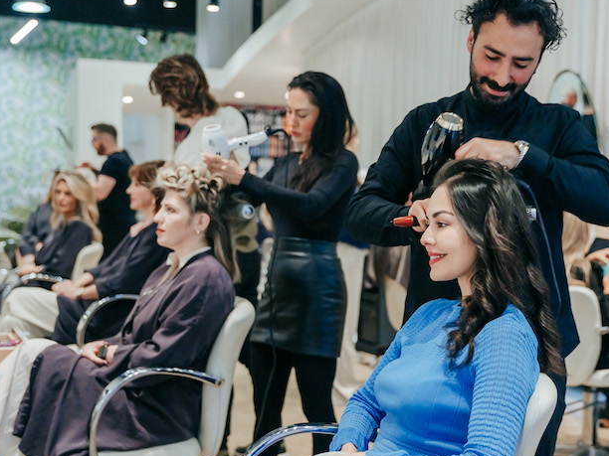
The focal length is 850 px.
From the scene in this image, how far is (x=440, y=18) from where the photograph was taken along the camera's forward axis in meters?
6.45

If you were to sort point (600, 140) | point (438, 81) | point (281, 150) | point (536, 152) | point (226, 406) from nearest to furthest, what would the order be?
point (536, 152), point (226, 406), point (281, 150), point (600, 140), point (438, 81)

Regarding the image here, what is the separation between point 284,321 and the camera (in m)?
2.53

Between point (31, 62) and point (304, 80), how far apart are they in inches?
412

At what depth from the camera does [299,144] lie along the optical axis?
8.96 ft

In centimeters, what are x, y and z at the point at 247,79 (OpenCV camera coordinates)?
(-72, -188, 1078)

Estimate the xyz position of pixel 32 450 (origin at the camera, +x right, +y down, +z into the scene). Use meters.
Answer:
(-0.71, 0.58, 2.23)

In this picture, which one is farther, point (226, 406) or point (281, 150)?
point (281, 150)

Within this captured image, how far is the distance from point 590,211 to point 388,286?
2930 mm

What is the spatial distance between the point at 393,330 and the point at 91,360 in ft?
7.88

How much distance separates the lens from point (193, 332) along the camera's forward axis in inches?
94.4

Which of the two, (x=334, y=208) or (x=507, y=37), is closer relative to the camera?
(x=507, y=37)

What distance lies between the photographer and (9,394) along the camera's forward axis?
7.53 feet

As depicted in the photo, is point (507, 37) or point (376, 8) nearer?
point (507, 37)

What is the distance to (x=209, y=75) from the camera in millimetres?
11119

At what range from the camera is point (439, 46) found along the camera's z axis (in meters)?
6.49

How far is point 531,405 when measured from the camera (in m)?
1.35

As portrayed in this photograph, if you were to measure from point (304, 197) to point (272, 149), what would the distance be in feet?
32.1

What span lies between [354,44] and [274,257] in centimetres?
593

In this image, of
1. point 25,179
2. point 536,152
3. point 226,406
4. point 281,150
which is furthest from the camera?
point 25,179

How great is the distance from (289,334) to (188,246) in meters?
0.43

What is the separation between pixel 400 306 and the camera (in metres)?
4.31

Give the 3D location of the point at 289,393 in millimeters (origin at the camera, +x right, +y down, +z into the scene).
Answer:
(-85, 917, 4673)
